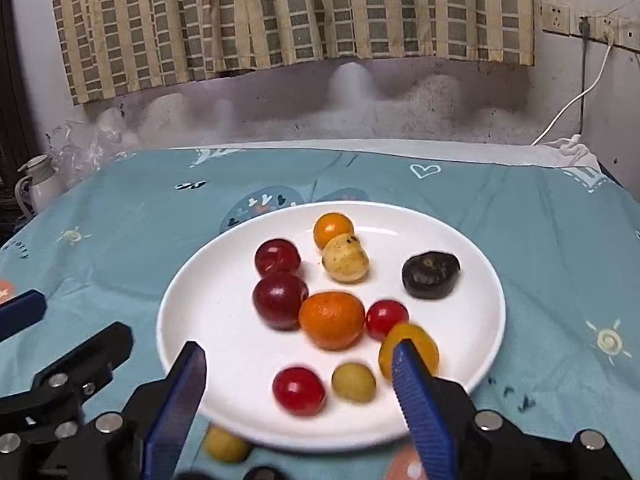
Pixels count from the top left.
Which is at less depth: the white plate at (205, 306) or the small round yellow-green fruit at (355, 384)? The small round yellow-green fruit.
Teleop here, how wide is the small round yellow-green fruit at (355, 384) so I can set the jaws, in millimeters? 27 mm.
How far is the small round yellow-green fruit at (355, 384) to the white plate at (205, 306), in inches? 5.9 in.
